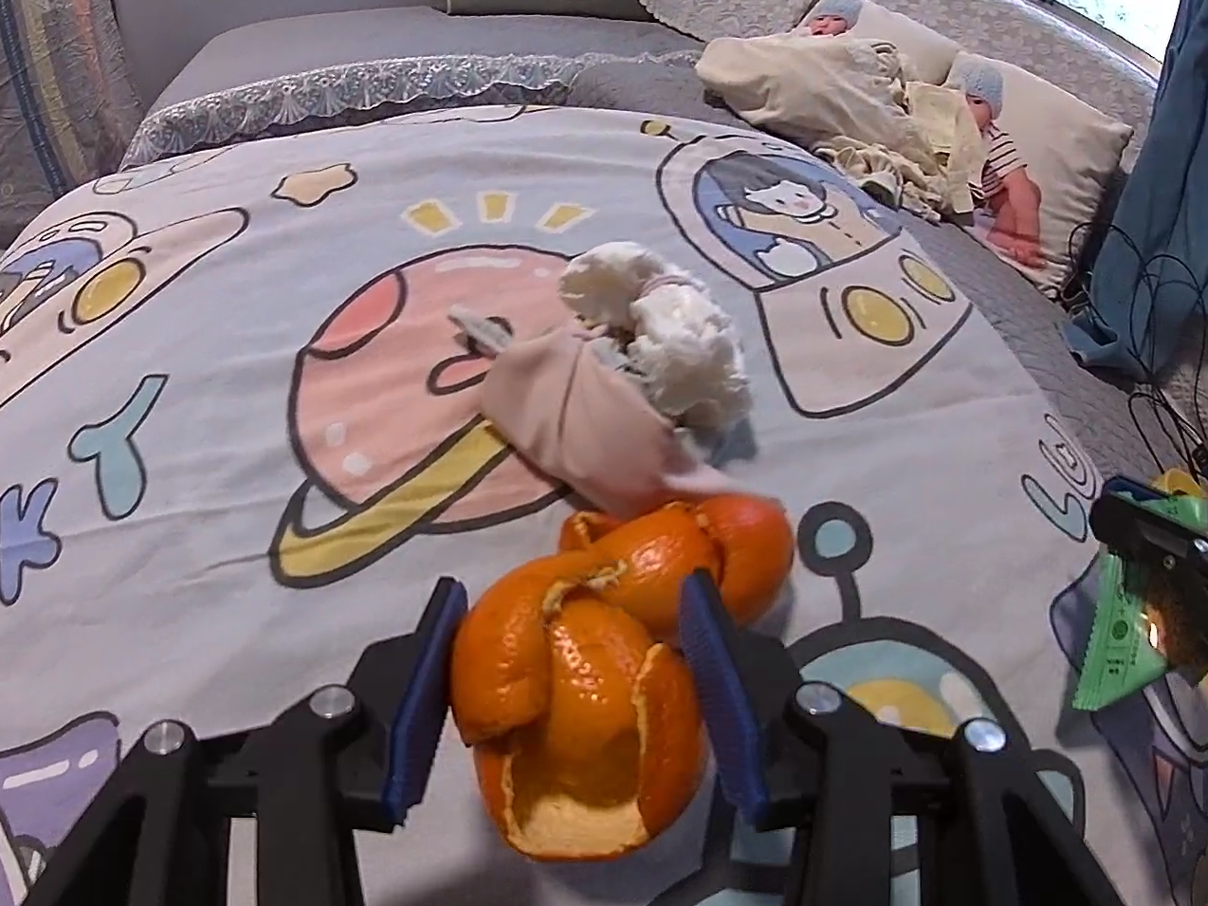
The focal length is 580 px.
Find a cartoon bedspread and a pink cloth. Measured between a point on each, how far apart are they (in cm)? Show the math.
Cartoon bedspread: at (194, 457), depth ≈ 18.1 cm
Pink cloth: at (569, 415), depth ≈ 18.3 cm
Gap in the image plane ≈ 13.7 cm
Depth gap = 18.3 - 18.1 = 0.2 cm
Distance = √(gap in the image plane² + depth gap²) = √(13.7² + 0.2²) = 13.7 cm
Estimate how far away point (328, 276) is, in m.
0.252
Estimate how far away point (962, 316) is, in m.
0.302
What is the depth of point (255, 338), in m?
0.221
